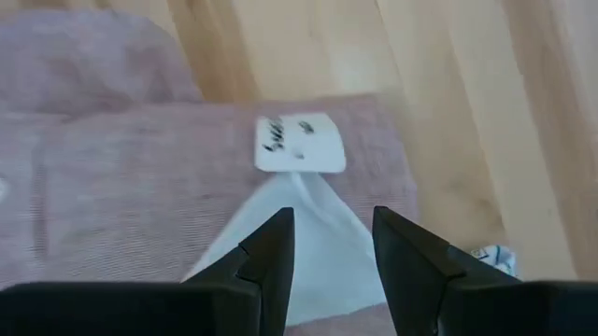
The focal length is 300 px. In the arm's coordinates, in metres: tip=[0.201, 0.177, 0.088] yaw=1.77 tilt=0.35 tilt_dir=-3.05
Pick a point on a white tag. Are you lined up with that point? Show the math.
White tag: at (299, 145)
Spot straight below the gripper: (324, 211)
Error right in the picture ≈ -0.012 m
Error up in the picture ≈ 0.029 m
Picture right, in the arm's axes = (cos(yaw), sin(yaw)) = (cos(1.77), sin(1.77)) = (-0.198, 0.980)
Picture up, in the arm's axes = (-sin(yaw), cos(yaw)) = (-0.980, -0.198)
Move = error right * picture right + error up * picture up = -0.012 * (-0.198, 0.980) + 0.029 * (-0.980, -0.198) = (-0.026, -0.018) m
New position = tip + move = (0.201, 0.177) + (-0.026, -0.018) = (0.175, 0.159) m
Distance to move = sqrt((-0.026)^2 + (-0.018)^2) = 0.032 m
Lined up (within 0.02 m)? 0.032 >= 0.02, so no
